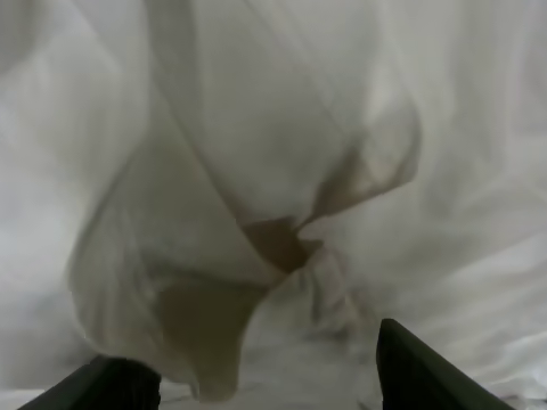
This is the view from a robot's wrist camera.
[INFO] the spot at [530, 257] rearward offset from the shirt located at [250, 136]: 9.0 centimeters
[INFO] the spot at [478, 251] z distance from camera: 16.1 centimeters
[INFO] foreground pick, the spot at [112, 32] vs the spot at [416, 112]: the spot at [112, 32]
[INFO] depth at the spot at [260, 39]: 8.1 centimeters
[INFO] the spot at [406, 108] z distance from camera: 10.8 centimeters
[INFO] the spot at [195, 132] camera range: 8.7 centimeters
